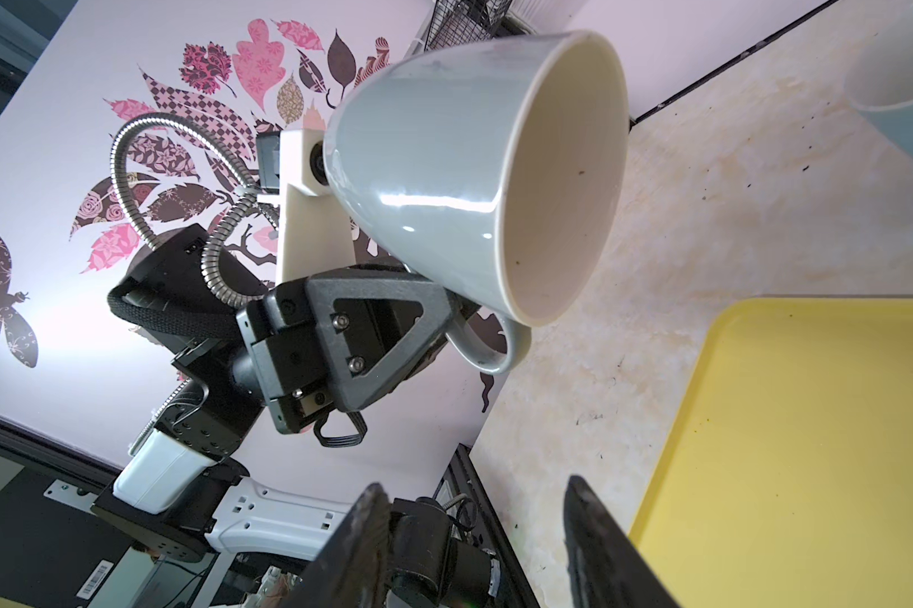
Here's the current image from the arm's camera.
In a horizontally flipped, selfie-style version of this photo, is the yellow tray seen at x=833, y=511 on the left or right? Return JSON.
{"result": "left"}
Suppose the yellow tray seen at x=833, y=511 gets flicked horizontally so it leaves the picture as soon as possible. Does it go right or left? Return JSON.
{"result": "right"}
